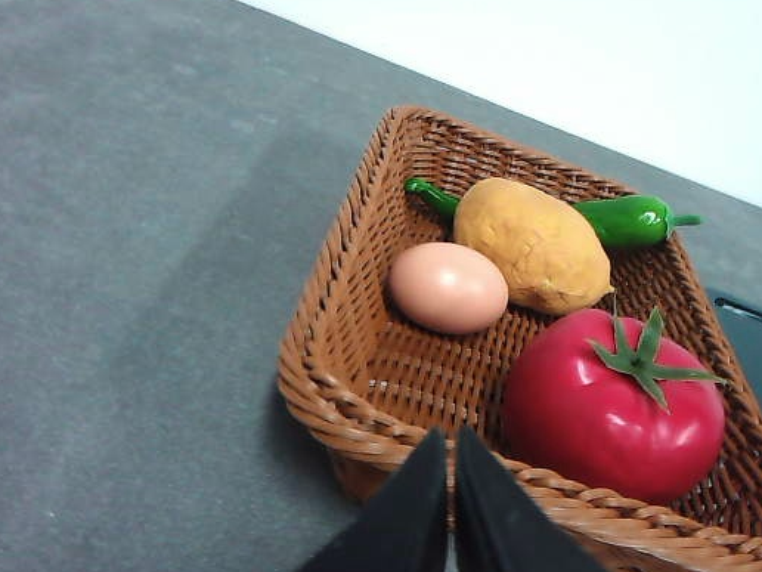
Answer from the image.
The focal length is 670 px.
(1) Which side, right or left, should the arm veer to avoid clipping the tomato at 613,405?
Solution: left
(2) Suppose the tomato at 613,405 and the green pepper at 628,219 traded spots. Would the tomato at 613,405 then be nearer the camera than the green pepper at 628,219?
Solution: no
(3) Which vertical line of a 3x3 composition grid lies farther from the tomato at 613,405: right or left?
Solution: left
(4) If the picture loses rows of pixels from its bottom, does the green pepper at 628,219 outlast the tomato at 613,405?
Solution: yes
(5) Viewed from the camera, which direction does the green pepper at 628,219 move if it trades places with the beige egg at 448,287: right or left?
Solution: left
